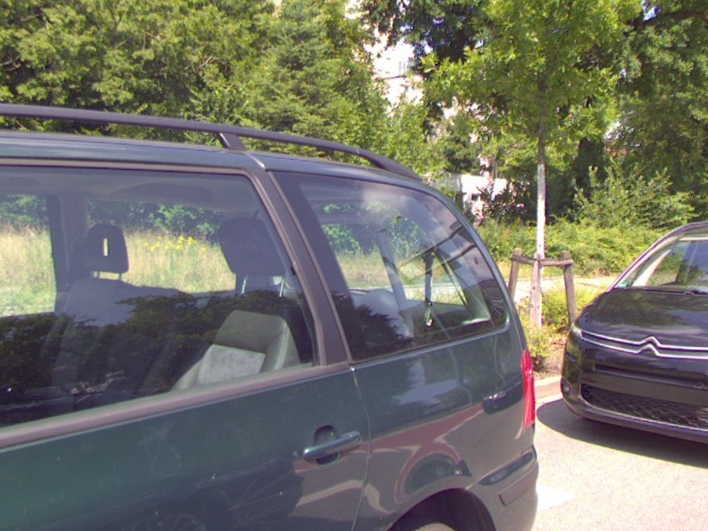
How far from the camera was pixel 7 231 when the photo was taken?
5.30 feet

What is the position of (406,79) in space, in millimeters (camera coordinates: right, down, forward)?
(603, -2150, 9174)

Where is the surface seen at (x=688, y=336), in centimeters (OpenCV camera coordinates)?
(219, 45, 534)

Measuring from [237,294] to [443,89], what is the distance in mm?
5996

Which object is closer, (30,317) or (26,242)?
(26,242)

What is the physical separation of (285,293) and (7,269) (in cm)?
210

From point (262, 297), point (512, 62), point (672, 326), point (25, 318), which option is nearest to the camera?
point (25, 318)

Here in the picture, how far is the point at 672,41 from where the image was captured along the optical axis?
23.4 meters

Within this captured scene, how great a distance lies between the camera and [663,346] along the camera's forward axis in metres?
5.35

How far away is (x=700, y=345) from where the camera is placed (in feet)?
17.2

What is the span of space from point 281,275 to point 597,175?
2419 cm

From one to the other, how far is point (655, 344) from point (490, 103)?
4.22m

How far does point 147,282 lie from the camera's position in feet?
8.85

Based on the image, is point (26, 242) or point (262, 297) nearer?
point (26, 242)

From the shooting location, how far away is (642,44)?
2420 cm

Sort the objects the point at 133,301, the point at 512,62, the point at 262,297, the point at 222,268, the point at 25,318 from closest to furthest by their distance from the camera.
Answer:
1. the point at 222,268
2. the point at 25,318
3. the point at 133,301
4. the point at 262,297
5. the point at 512,62

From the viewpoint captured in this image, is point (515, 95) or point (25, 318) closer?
point (25, 318)

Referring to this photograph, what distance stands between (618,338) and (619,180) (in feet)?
67.5

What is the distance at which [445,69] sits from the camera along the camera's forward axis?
865cm

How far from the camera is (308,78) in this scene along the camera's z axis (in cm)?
2035

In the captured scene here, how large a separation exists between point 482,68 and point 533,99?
0.72 meters

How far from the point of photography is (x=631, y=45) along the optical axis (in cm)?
2421

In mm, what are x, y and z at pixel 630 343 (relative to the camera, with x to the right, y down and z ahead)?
(1875, 504, 5502)
